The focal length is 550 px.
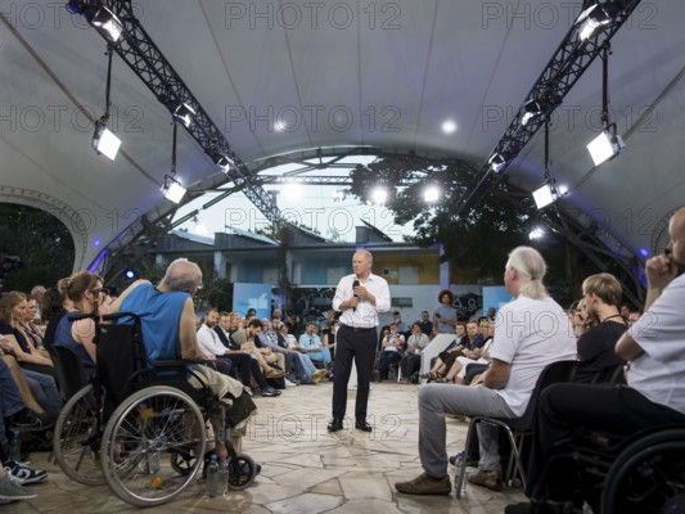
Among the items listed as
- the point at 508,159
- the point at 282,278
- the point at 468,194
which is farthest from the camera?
the point at 282,278

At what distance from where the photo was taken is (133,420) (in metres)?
2.42

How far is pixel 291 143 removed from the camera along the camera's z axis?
11103 millimetres

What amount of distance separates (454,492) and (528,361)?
2.48ft

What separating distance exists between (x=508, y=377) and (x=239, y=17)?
213 inches

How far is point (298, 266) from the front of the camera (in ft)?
62.3

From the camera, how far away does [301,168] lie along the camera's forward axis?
12445mm

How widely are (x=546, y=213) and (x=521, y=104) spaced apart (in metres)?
4.33

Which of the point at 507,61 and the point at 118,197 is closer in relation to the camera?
the point at 507,61

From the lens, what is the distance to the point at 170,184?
334 inches

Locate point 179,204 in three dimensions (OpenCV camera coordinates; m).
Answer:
(-3.41, -1.09, 11.57)

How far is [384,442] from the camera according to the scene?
374cm

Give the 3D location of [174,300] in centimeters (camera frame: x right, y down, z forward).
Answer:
(-76, 19, 249)

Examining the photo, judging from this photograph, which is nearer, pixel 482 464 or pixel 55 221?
pixel 482 464

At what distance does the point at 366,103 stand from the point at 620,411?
25.6 feet

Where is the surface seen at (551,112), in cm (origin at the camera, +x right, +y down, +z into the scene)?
(272, -188, 711)

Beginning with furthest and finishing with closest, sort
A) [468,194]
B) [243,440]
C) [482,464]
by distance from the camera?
[468,194] → [243,440] → [482,464]

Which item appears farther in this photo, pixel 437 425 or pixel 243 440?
pixel 243 440

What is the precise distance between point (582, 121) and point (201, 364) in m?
6.73

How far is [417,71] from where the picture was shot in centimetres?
738

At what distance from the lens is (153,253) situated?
62.2 feet

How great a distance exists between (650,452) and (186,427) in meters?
1.82

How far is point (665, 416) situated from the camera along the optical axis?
5.00ft
